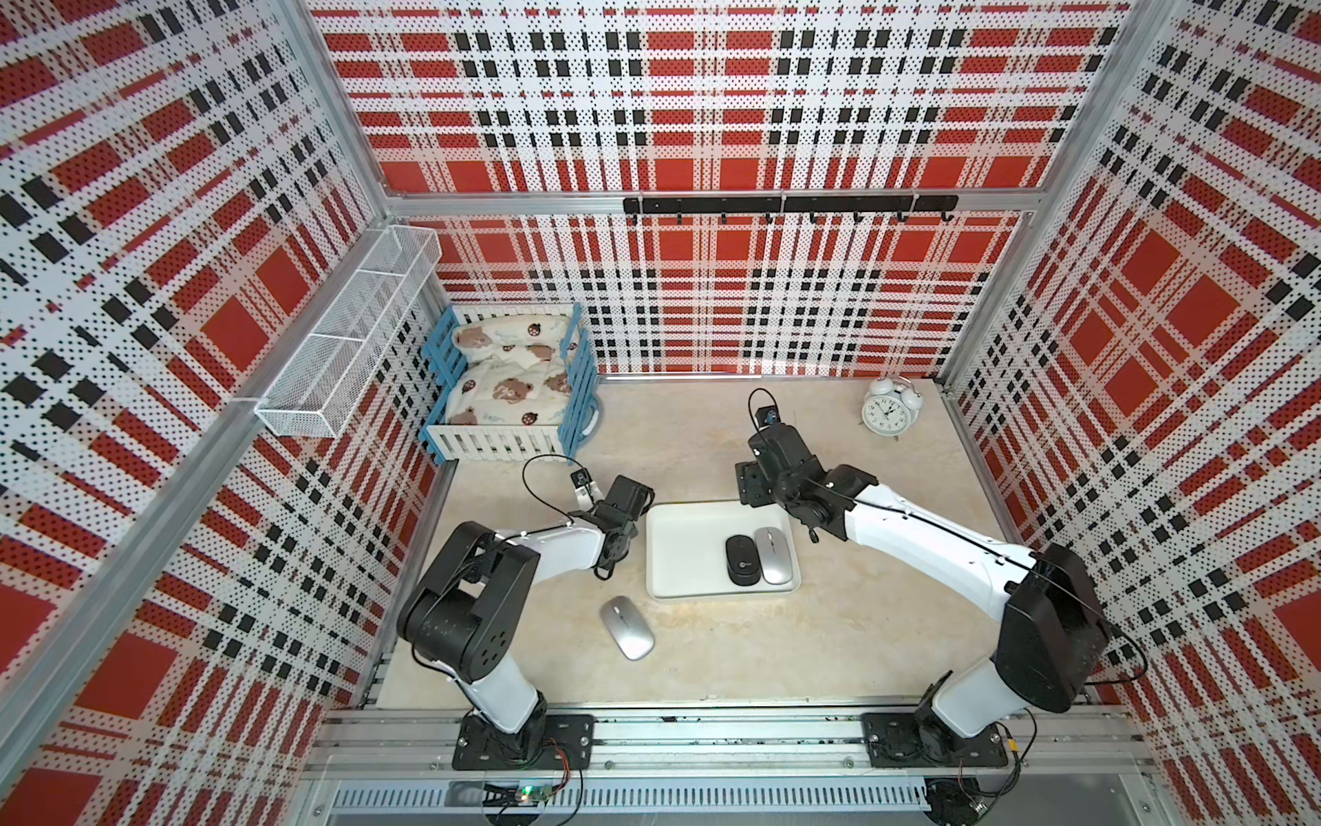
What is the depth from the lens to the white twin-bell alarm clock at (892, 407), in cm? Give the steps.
Edge pixels: (882, 437), (902, 377)
Actual size ≈ 13.9 cm
Size in pixels = √((902 − 882)² + (437 − 377)²) = 63 px
Focal length ≈ 500 px
Distance = focal length × actual size / size in pixels = 500 × 13.9 / 63 = 110.3 cm
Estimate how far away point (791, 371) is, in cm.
127.4
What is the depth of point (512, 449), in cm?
105.3
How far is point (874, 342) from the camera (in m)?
1.21
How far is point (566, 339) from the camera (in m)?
1.03
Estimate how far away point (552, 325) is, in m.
1.08
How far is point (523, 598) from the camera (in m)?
0.50
